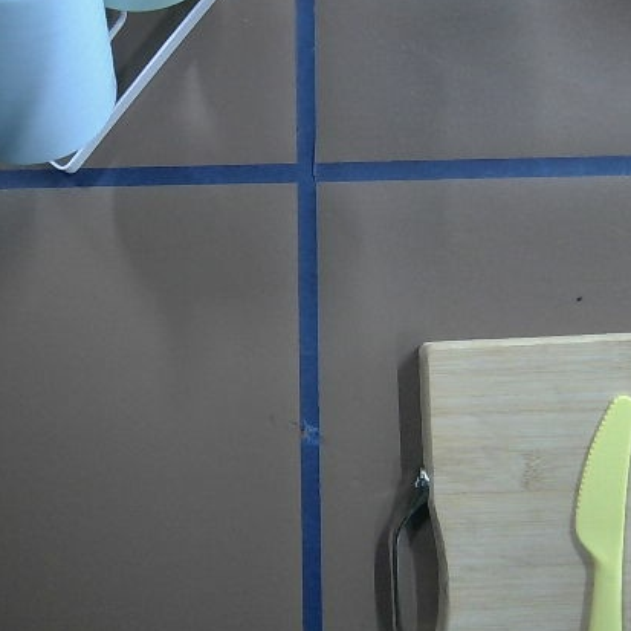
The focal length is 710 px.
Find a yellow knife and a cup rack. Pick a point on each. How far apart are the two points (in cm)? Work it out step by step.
Yellow knife: pixel (605, 521), depth ≈ 33.9 cm
Cup rack: pixel (161, 58), depth ≈ 36.2 cm
Offset in the image plane ≈ 31.3 cm
Depth offset = 36.2 - 33.9 = 2.3 cm
Distance = √(offset in the image plane² + depth offset²) = √(31.3² + 2.3²) = 31.4 cm
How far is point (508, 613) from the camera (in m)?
0.343
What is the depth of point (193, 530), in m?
0.363
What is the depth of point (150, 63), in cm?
35.4
